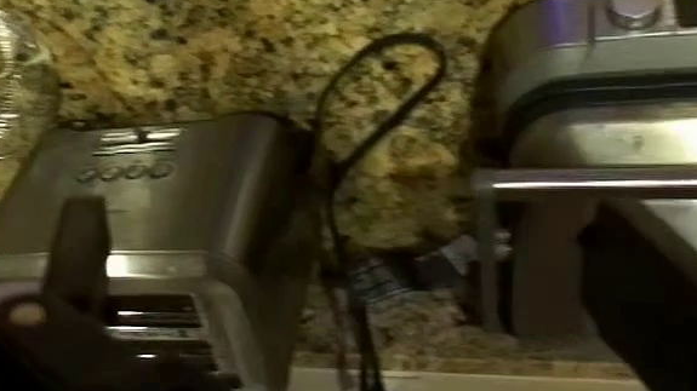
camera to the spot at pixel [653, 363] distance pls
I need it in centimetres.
It's about 15.1 cm away.
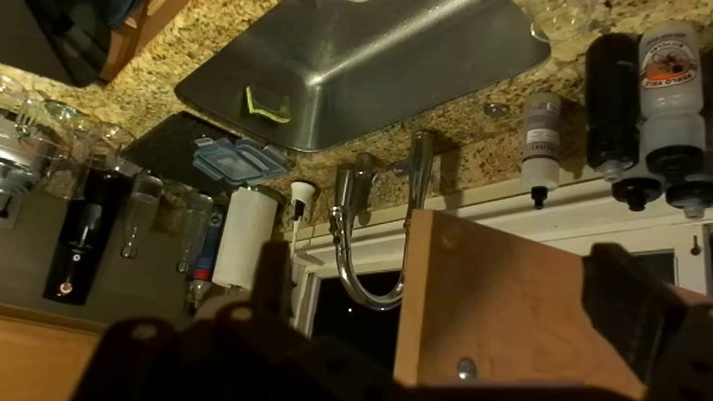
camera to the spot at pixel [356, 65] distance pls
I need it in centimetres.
It's about 140.8 cm away.
